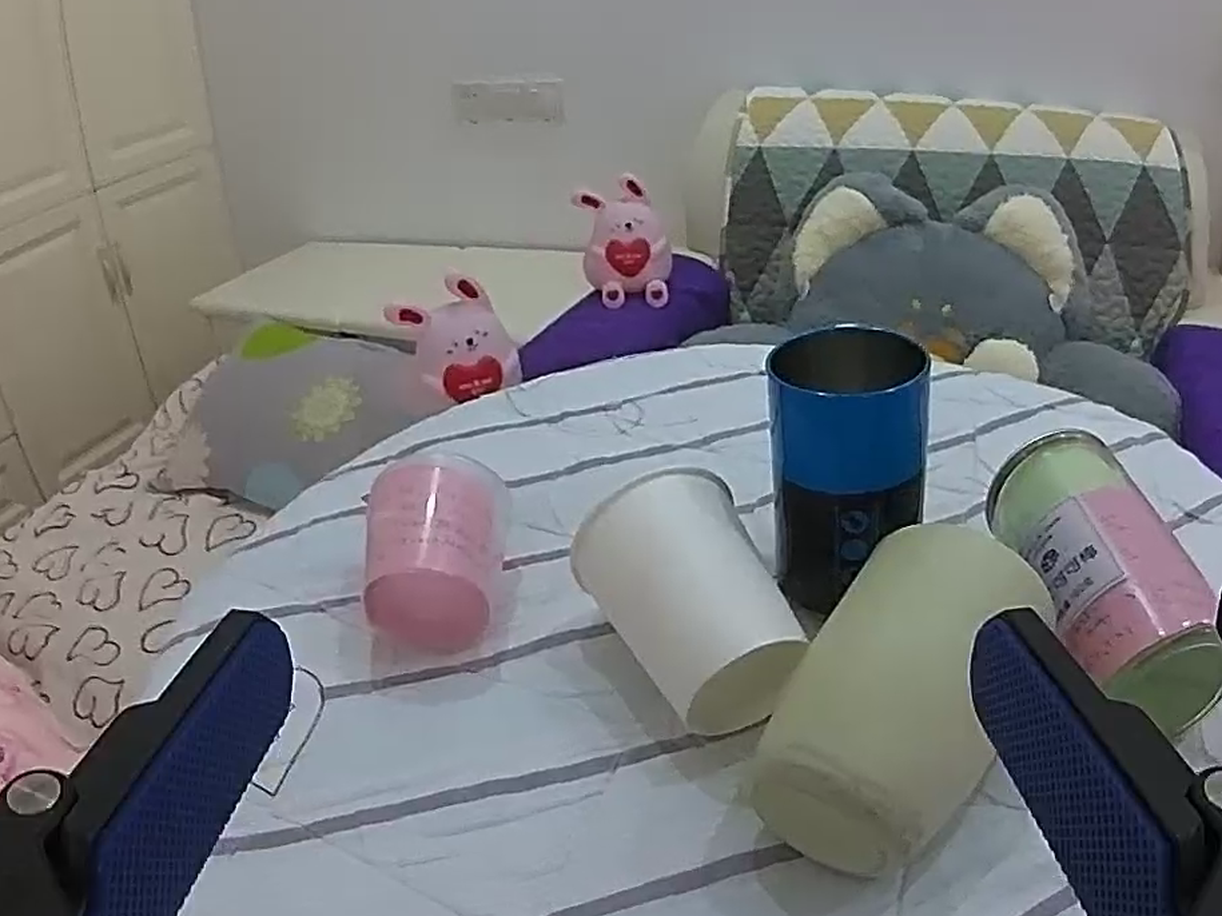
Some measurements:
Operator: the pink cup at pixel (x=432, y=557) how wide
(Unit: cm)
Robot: About 5.6 cm.
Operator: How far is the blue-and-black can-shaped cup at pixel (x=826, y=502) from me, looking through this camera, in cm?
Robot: About 30.6 cm.
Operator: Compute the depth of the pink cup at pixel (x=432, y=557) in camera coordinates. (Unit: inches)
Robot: About 12.3 in.
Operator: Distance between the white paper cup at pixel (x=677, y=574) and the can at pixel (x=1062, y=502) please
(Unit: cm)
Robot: About 15.5 cm.
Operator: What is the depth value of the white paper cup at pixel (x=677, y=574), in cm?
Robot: About 28.6 cm.
